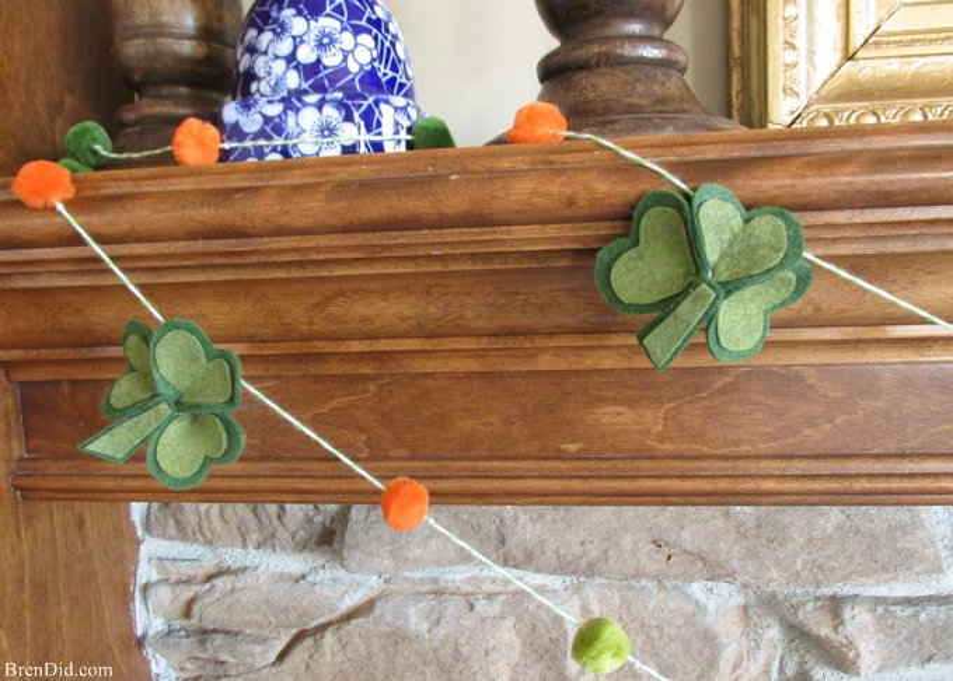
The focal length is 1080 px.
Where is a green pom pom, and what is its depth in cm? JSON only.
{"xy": [601, 646], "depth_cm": 45.2}
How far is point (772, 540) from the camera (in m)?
0.556
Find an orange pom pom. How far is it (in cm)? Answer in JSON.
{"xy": [42, 184], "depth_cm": 46.5}
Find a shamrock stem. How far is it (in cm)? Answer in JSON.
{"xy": [679, 324], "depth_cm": 42.1}
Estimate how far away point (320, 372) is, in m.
0.524
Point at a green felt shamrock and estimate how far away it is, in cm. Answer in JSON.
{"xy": [705, 272], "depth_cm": 41.8}
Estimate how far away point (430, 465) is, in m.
0.524
